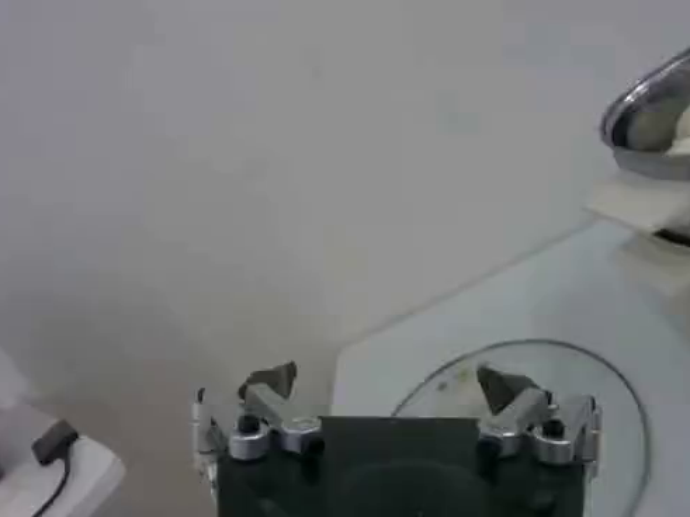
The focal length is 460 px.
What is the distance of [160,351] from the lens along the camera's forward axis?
2.715 ft

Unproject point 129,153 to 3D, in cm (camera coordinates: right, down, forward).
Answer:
(-31.0, -15.2, 68.3)

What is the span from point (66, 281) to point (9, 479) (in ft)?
1.17

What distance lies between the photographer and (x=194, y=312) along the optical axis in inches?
31.08

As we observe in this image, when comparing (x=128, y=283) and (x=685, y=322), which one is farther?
(x=128, y=283)

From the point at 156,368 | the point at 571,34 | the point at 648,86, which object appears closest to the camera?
the point at 648,86

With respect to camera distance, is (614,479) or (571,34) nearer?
(614,479)

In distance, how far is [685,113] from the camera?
0.41 meters

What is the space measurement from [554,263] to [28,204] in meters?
0.79

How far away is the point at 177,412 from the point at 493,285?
0.63m

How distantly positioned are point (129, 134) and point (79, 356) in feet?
1.39

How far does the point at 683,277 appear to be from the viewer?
12.48 inches

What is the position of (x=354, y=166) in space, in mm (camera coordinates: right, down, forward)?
(15, -132, 668)

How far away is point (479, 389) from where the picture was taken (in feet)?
1.66

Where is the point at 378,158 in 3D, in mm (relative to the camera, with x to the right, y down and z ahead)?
(49, -143, 660)

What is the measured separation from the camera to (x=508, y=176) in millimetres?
657

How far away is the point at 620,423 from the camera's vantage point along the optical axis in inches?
15.93

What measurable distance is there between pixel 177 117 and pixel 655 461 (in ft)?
2.21

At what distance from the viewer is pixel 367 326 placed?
777 mm

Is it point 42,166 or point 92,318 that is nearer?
point 42,166

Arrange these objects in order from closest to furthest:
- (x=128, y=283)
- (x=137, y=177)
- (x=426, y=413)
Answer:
(x=426, y=413) < (x=137, y=177) < (x=128, y=283)

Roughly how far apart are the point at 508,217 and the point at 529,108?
156 millimetres

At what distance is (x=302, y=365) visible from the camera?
32.31 inches
